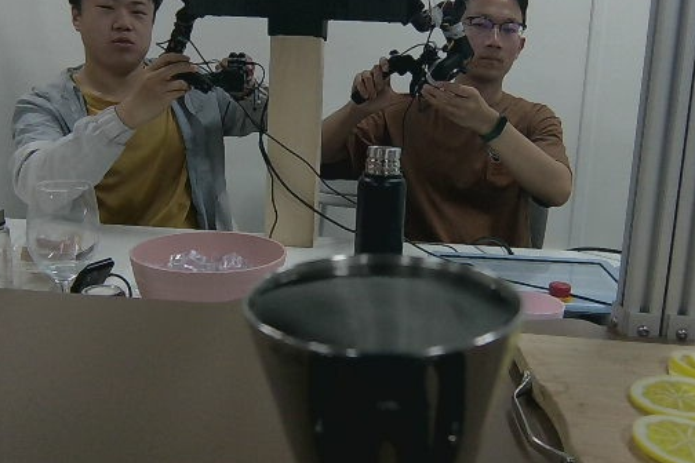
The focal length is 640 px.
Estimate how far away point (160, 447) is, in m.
0.376
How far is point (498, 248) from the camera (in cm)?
123.6
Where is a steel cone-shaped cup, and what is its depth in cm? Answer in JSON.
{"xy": [404, 389], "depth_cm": 17.6}
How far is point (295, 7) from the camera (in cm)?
115.4
